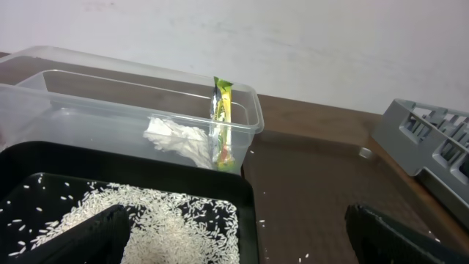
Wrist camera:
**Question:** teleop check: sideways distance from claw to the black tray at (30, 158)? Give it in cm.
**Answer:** About 23.0 centimetres to the left.

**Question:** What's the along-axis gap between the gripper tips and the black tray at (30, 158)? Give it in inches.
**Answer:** Estimated 6.0 inches.

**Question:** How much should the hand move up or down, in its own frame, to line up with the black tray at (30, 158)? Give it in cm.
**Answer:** Shift 7.0 centimetres down.

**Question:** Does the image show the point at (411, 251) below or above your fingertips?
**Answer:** The point at (411, 251) appears below the fingertips in the image.

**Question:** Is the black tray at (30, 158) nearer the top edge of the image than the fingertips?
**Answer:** Yes.

